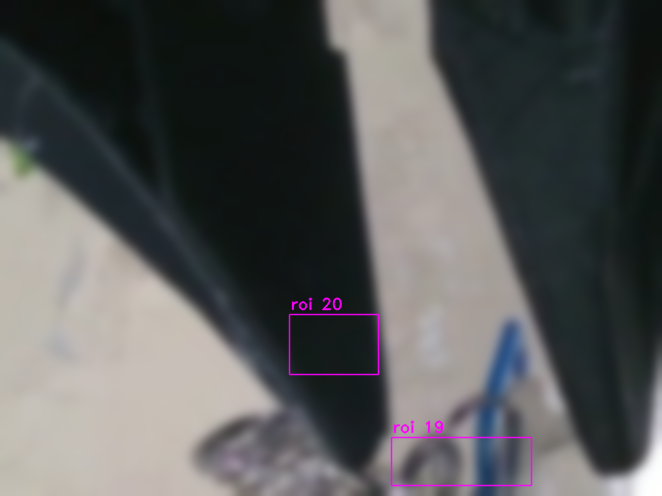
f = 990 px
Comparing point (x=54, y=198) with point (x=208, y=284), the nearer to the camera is point (x=208, y=284).
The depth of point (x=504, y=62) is ninety-five millimetres.
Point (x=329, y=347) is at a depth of one hundred fifty-one millimetres.
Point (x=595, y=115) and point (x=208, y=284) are sixty millimetres apart.
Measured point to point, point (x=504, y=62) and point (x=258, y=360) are sixty-four millimetres apart.
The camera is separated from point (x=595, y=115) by ninety-seven millimetres.
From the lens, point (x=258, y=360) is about one hundred forty-two millimetres away.
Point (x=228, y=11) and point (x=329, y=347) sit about fifty millimetres from each other.
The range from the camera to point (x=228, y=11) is one hundred forty-one millimetres.
